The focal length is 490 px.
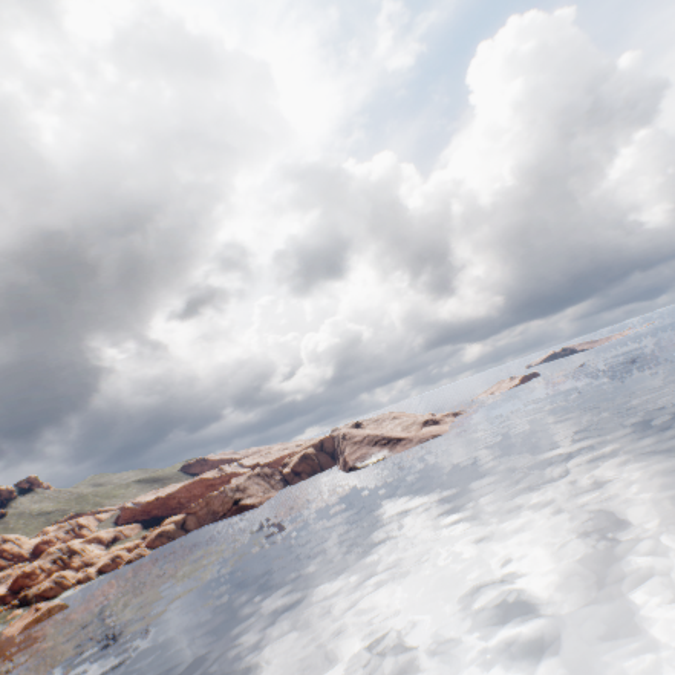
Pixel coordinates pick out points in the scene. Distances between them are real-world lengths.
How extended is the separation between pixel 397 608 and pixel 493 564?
888cm

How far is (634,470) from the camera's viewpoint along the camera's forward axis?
4936 centimetres

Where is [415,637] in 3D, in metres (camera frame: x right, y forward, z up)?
(5.52, 33.47, -21.06)

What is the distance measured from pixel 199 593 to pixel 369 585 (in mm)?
31743

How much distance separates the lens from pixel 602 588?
30.6 m

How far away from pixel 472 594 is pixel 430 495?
116ft

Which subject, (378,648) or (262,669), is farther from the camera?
(262,669)

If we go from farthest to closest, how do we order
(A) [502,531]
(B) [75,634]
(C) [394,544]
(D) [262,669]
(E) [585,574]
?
(B) [75,634]
(C) [394,544]
(A) [502,531]
(D) [262,669]
(E) [585,574]

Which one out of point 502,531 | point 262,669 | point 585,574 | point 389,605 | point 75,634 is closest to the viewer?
point 585,574

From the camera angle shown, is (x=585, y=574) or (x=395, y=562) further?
(x=395, y=562)

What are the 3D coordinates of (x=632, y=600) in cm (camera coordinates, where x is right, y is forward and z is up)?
(1764, 2810, -1580)

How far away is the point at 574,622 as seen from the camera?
28.2 meters

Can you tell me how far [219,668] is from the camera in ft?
134

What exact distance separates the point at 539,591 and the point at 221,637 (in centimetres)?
3131

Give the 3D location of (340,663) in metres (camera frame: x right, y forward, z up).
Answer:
(0.30, 34.02, -23.13)

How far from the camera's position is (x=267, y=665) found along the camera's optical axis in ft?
125

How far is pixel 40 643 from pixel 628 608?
80.2m

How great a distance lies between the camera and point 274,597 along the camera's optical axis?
5293 centimetres

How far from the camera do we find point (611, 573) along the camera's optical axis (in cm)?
3194

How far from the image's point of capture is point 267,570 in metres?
65.0

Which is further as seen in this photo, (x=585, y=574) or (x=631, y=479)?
(x=631, y=479)

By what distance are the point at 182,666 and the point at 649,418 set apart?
65.3m

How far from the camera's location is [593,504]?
44787 millimetres
